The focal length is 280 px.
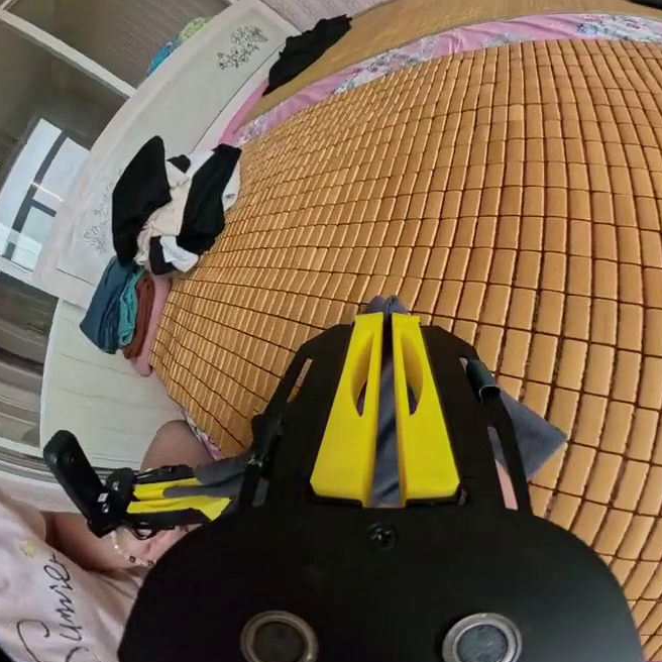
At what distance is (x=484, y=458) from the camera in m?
0.059

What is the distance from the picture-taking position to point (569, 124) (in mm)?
184

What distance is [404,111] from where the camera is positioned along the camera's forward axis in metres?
0.362

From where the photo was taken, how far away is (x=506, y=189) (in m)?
0.225

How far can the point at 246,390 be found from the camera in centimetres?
40.2

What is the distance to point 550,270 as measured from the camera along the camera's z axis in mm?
183

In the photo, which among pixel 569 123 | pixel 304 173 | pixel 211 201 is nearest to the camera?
pixel 569 123

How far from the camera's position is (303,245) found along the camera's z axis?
0.420 metres

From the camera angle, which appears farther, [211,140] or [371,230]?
[211,140]

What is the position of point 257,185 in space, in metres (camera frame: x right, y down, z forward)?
(-0.184, -0.337, 0.612)

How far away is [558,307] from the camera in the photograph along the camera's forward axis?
6.81 inches

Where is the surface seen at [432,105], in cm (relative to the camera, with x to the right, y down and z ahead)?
(14.0, -34.4, 32.7)

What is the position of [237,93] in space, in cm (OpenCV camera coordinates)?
(-51.1, -111.9, 105.4)

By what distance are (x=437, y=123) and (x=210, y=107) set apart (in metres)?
1.259

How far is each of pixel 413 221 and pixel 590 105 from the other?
27.8 cm

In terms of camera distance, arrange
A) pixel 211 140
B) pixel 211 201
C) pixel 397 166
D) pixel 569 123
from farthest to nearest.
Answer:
pixel 211 140 > pixel 211 201 > pixel 397 166 > pixel 569 123

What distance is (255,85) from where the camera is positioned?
1.073 metres

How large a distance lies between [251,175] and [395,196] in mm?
514

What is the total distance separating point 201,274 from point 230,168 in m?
0.280

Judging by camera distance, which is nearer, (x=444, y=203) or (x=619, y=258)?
(x=619, y=258)

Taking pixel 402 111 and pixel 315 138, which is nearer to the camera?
pixel 402 111

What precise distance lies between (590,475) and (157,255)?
2.741 feet

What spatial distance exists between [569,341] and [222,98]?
5.194 ft
